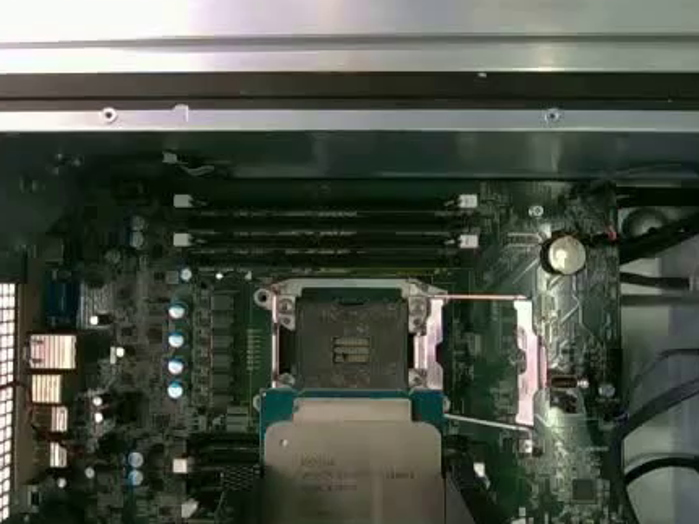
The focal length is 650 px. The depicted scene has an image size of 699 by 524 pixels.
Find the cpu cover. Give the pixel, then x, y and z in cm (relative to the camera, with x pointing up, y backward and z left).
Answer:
(488,359), at (-5.1, -34.7, -7.3)

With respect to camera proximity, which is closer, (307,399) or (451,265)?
(307,399)

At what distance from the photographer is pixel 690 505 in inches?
14.24

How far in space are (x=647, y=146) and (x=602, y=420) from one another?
154 millimetres

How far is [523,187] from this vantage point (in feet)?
1.15

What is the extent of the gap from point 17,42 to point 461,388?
1.055 feet

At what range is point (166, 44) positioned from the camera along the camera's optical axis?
367 millimetres

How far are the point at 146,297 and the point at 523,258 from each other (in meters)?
0.20

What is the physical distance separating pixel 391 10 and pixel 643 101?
20.9 cm

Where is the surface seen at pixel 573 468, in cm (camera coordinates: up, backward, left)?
(-10.8, -34.6, -11.7)

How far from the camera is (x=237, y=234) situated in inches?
13.49

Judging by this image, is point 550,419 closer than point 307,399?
No

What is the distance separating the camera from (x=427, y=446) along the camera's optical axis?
0.525 ft

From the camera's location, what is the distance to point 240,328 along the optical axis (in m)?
0.34

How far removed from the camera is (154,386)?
13.37 inches

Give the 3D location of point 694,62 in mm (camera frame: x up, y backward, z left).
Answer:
(115, -374, -198)

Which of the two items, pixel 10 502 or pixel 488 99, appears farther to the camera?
pixel 10 502

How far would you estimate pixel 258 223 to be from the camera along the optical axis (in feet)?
1.13
